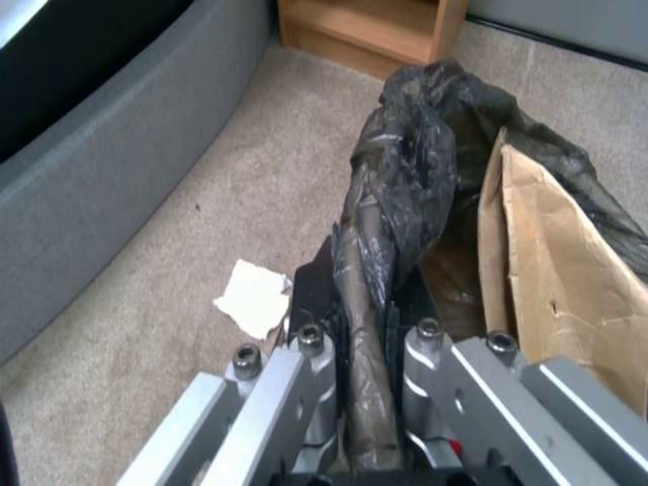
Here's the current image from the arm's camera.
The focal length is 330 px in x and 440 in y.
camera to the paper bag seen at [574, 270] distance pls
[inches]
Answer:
6.1 inches
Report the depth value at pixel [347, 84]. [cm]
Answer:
79.1 centimetres
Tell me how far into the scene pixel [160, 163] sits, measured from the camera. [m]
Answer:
0.609 metres
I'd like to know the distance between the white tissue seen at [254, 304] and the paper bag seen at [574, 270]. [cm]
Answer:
45.4 centimetres
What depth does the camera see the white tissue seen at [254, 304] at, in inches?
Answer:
21.3 inches
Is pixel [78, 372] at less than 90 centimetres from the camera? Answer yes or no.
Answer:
yes
